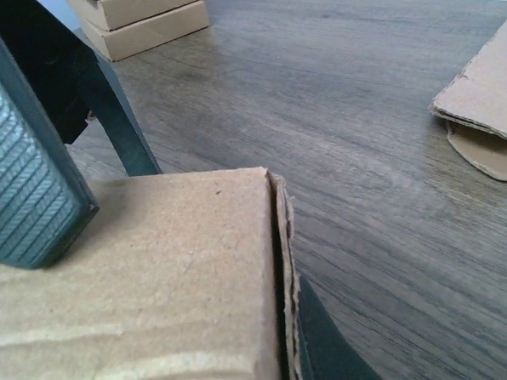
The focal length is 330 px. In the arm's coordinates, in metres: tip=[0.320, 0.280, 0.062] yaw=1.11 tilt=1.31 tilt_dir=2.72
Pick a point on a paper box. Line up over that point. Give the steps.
Paper box: pixel (492, 104)
Going straight down, the gripper lands at: (276, 295)
Gap right in the picture ~ 0.135 m
Gap up in the picture ~ 0.142 m
Picture right, in the arm's axes = (cos(yaw), sin(yaw)) = (cos(1.11), sin(1.11)) = (0.445, 0.896)
Picture up, in the arm's axes = (-sin(yaw), cos(yaw)) = (-0.896, 0.445)
Move = gap right * picture right + gap up * picture up = 0.135 * (0.445, 0.896) + 0.142 * (-0.896, 0.445) = (-0.067, 0.184) m
New position = tip + move = (0.320, 0.280) + (-0.067, 0.184) = (0.253, 0.464) m
Length of the move = sqrt((-0.067)**2 + 0.184**2) = 0.196 m
Lined up already (within 0.02 m)? 0.196 >= 0.02, so no
